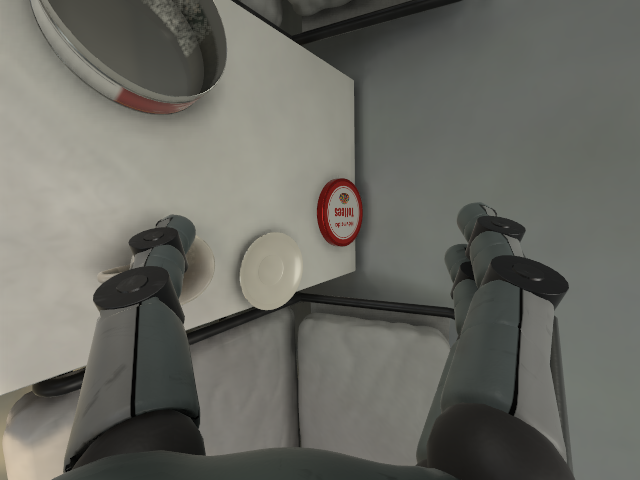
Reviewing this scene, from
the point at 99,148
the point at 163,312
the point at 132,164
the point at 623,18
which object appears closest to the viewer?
the point at 163,312

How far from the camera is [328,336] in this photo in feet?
1.885

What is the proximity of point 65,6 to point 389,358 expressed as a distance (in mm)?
723

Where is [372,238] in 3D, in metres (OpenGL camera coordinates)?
(0.156, 0.004, -0.733)

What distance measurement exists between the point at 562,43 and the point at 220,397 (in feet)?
3.033

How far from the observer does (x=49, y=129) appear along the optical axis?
27.8 cm

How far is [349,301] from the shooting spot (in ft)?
2.025

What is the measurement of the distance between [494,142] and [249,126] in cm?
49.9

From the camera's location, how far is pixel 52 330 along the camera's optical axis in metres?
0.290

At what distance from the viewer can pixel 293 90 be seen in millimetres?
535

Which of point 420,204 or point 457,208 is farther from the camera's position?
point 420,204

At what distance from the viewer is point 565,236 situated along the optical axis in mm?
459

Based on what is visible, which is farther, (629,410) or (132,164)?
(629,410)

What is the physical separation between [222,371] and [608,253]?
0.747m

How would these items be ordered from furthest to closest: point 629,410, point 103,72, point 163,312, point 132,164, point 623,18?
point 629,410 > point 623,18 > point 132,164 > point 103,72 > point 163,312

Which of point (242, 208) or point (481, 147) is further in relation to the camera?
point (481, 147)

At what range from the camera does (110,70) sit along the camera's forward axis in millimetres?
259

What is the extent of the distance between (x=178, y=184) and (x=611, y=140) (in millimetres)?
708

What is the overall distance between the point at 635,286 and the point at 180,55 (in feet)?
2.669

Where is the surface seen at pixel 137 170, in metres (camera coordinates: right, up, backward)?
(-0.252, 0.096, -0.340)

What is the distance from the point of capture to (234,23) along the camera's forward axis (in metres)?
0.429

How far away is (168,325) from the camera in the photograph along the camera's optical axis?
67mm

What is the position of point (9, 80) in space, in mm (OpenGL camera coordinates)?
(-322, 165, -256)
